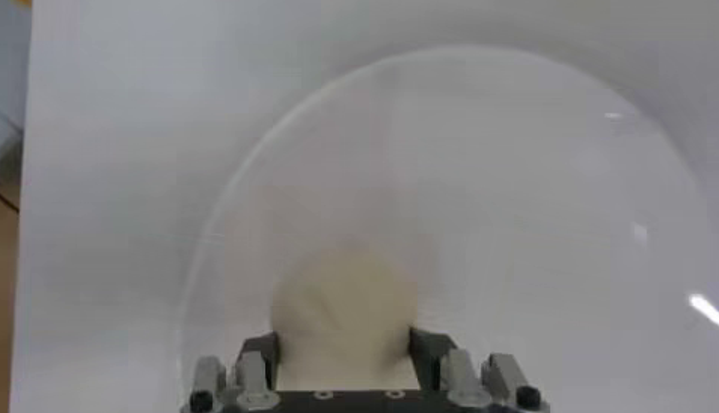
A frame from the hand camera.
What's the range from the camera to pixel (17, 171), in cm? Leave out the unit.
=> 79.5
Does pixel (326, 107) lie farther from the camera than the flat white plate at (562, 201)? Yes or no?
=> no
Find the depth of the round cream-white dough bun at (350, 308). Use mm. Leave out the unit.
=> 233
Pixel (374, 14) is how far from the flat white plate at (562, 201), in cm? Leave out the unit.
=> 14.8
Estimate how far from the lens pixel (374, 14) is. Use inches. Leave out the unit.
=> 10.9
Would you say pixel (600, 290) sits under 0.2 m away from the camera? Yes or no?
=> no
